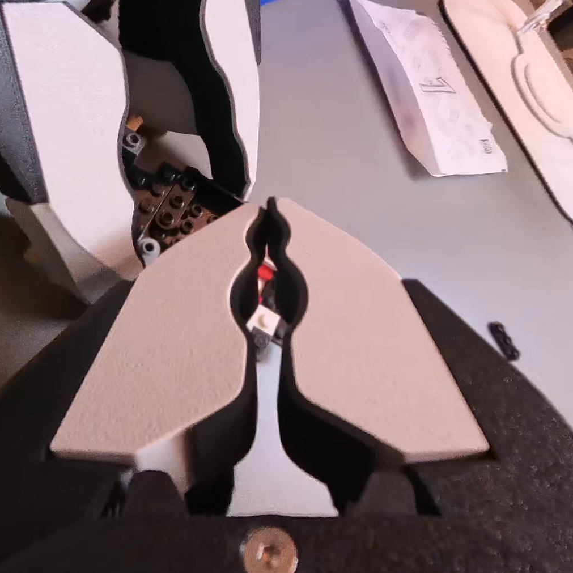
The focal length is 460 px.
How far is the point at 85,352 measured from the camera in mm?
80

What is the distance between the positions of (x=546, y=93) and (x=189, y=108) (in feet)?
1.23

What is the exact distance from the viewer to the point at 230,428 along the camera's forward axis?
2.86 inches

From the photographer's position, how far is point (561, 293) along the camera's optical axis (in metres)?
0.32

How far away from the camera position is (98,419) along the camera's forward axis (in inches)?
2.74

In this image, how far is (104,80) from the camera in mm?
99

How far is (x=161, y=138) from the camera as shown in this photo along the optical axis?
0.18 m

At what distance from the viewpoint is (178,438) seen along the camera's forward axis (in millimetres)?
68

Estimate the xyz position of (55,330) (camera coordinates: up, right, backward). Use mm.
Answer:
(-13, -72, -140)

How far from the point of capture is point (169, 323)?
0.09 meters

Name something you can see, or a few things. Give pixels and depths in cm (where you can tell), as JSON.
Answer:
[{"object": "paper sheet", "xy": [426, 93]}, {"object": "assembly", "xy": [179, 212], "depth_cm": 16.5}, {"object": "white tray", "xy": [550, 140], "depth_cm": 38.5}]

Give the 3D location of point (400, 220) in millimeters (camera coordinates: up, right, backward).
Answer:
(38, 61, -250)
